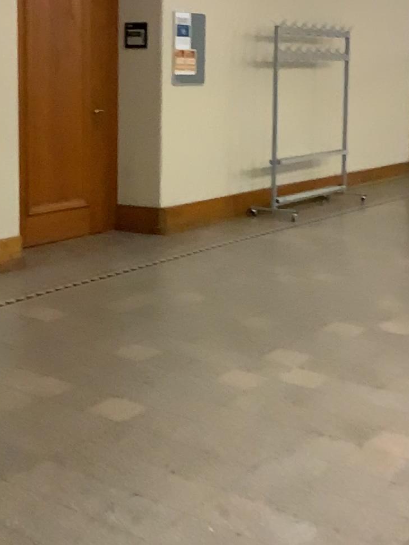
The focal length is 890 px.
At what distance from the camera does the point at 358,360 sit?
417cm

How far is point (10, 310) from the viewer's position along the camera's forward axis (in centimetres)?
487

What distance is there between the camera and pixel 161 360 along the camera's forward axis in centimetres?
412

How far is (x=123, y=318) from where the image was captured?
15.7ft

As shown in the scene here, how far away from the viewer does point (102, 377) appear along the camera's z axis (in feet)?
12.8

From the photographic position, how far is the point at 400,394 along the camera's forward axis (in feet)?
12.4

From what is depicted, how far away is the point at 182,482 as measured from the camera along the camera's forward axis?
298 cm

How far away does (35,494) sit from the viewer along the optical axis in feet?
9.36
